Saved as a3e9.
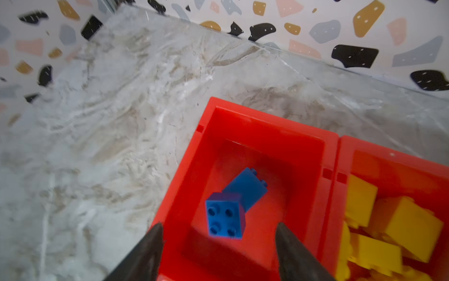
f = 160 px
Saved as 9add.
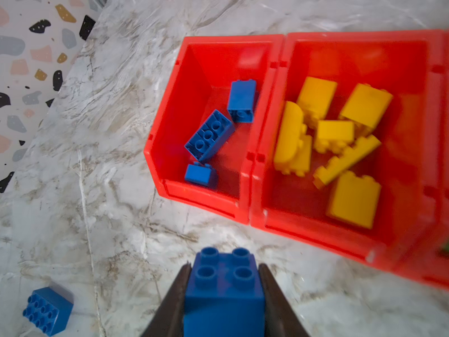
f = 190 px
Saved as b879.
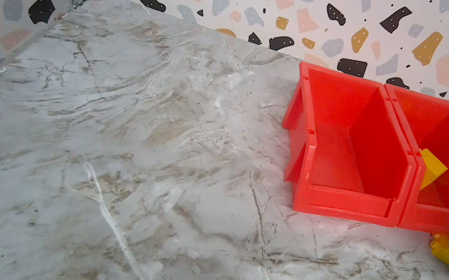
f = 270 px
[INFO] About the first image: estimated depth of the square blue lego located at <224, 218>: 136 mm
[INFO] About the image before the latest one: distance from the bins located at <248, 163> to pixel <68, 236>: 330 mm
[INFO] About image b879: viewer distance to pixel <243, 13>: 533 mm
